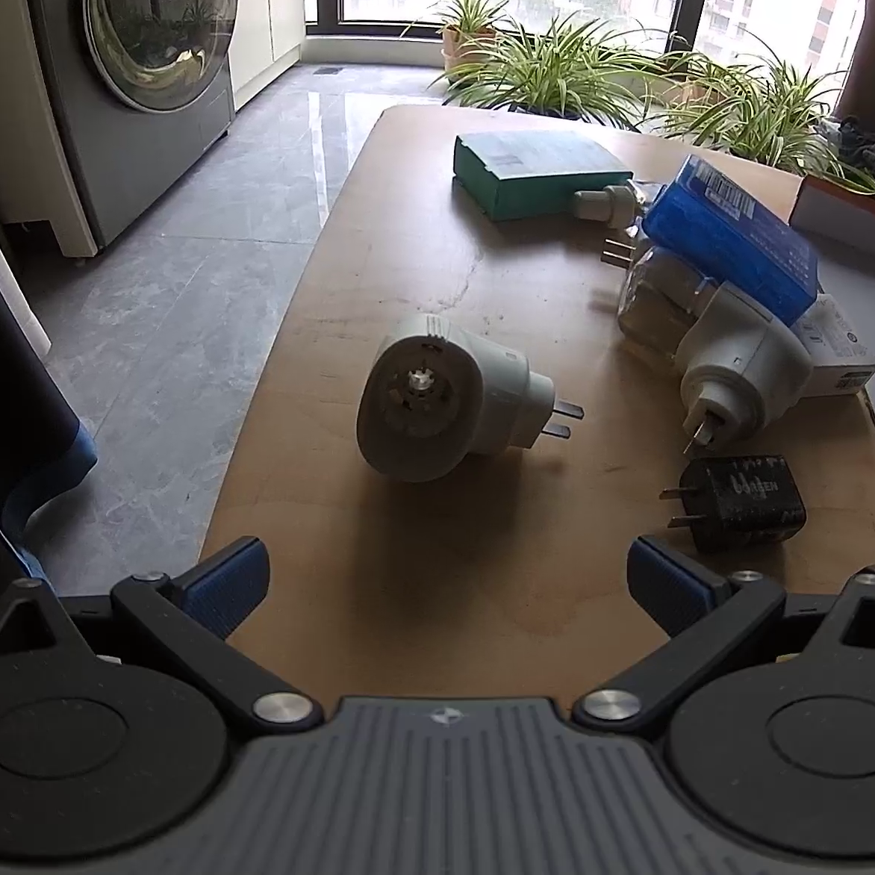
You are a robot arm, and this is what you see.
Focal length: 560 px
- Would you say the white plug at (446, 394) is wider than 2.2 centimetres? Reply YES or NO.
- YES
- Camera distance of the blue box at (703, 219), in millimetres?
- 210 millimetres
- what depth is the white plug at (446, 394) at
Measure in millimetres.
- 168 millimetres
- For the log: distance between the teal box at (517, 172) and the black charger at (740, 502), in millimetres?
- 234 millimetres
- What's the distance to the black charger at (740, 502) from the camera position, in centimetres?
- 17.0 centimetres
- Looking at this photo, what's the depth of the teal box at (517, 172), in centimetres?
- 31.2 centimetres
